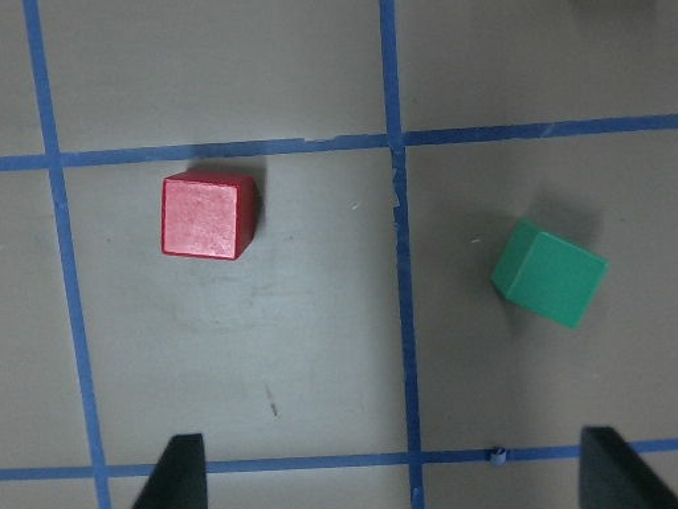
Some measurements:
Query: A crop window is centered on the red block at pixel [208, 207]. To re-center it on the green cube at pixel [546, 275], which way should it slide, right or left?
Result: right
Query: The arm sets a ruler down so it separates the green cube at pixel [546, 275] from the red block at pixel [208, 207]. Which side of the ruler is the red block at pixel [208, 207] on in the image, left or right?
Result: left
